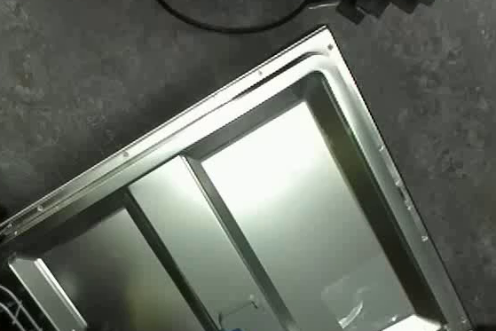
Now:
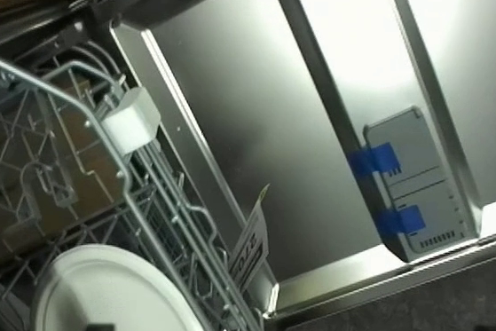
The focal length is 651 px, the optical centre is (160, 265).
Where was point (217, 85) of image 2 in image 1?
[101, 295]
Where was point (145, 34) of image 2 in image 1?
[37, 262]
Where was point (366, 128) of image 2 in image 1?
[220, 318]
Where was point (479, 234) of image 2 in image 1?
out of view
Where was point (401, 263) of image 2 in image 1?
out of view
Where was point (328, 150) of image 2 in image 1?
out of view
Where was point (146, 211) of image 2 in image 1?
out of view
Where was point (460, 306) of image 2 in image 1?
out of view
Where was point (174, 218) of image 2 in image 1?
out of view
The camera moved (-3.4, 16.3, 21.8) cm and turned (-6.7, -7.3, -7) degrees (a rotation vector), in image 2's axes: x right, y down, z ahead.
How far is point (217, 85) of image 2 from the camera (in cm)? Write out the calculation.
In image 1: (101, 295)
Lens distortion: small
Without the rotation = (101, 295) rotated by (6.7, 7.3, 7) degrees = (185, 217)
Parallax in y = 217 − 85 = 132 px
Pixels from centre = 217 − 265 = -48 px
Depth = (focal length × move down − pixels from centre × move ahead) ÷ parallax = (651 × 16.3 − (-48) × 21.8) ÷ 132 = (10611.3 − (-1046.4)) ÷ 132 = 11657.7 ÷ 132 = 88.3 cm
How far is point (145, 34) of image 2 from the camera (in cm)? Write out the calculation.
In image 1: (37, 262)
Lens distortion: small
Without the rotation = (37, 262) rotated by (6.7, 7.3, 7) degrees = (126, 176)
Parallax in y = 176 − 34 = 142 px
Pixels from centre = 176 − 265 = -89 px
Depth = (focal length × move down − pixels from centre × move ahead) ÷ parallax = (651 × 16.3 − (-89) × 21.8) ÷ 142 = (10611.3 − (-1940.2)) ÷ 142 = 12551.5 ÷ 142 = 88.4 cm
